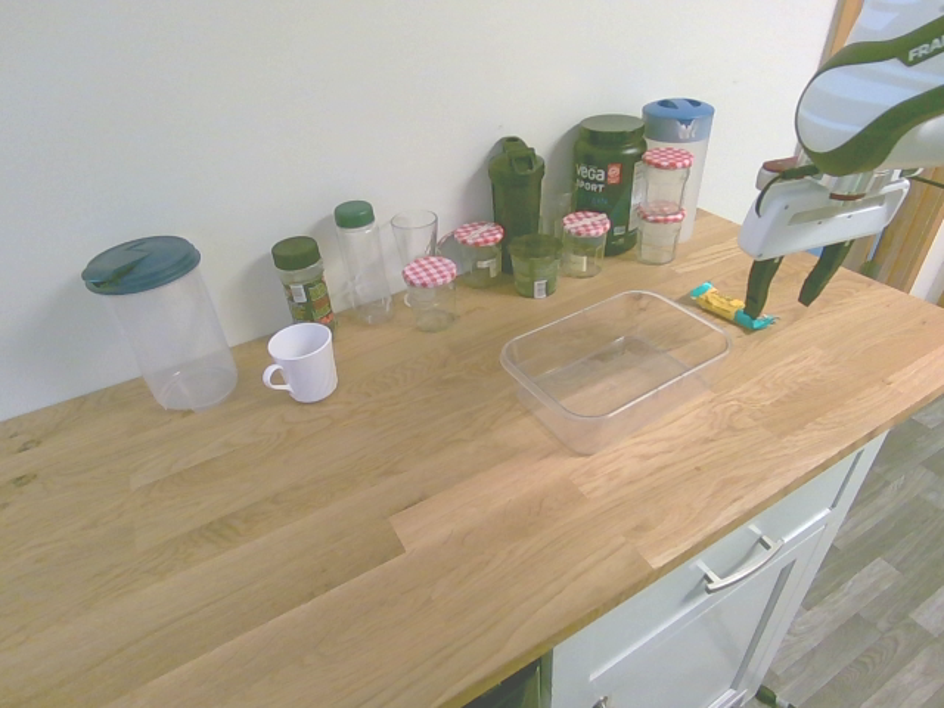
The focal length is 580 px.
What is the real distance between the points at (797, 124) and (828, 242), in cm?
21.0
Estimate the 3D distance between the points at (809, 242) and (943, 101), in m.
0.260
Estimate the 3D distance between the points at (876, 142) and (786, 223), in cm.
17.6
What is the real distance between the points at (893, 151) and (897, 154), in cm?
0.9
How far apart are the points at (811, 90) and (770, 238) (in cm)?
16.9
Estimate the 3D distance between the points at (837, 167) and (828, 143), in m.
0.022
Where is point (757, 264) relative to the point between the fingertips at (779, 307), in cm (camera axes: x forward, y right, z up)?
-5.8, -5.6, 4.5
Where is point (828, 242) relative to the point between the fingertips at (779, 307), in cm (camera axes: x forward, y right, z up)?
-7.6, 1.4, 6.7
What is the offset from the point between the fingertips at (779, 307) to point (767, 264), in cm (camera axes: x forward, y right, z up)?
-7.6, -5.4, 4.2
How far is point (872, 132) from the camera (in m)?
0.435
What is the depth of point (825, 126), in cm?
46.3
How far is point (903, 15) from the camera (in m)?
0.492
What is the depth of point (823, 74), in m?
0.467
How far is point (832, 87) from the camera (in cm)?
45.5
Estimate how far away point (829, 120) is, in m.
0.458
